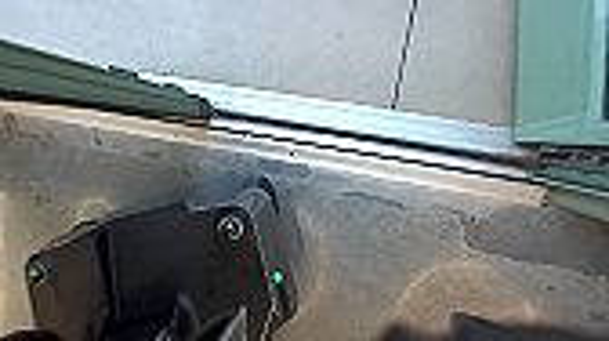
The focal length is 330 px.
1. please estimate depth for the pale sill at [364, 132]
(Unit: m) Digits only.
0.948
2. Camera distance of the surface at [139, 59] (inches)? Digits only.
42.5
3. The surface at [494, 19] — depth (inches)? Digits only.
31.6
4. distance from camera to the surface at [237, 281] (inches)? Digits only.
30.2
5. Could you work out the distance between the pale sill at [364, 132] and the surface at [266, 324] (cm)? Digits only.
57.2
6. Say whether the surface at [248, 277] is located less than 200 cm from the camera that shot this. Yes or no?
Yes.
